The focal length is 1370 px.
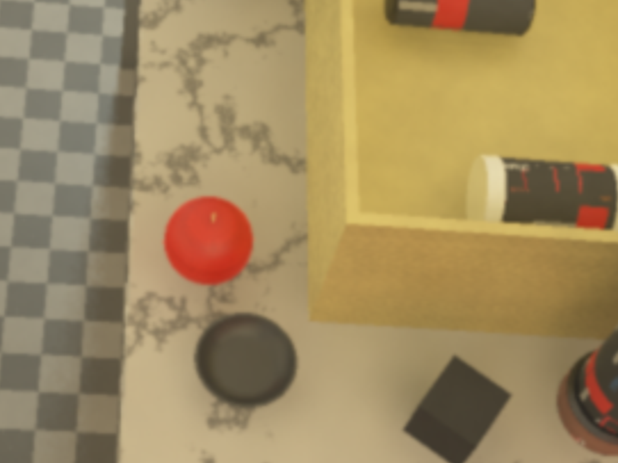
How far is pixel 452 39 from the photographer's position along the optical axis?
4.293 feet

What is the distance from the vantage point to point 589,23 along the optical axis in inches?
52.95

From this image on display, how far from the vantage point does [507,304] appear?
1119 millimetres

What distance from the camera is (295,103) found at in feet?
4.094

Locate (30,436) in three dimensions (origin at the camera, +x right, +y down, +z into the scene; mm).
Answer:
(-376, 278, 1841)

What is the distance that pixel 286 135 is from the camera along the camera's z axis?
1.230 meters

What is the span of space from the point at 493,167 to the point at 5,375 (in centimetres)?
94.9

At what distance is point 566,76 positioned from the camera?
130.9cm

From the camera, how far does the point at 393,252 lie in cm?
103.8

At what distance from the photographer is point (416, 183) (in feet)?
4.016

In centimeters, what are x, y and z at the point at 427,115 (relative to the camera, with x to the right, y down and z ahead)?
(10.8, -10.6, 126.2)

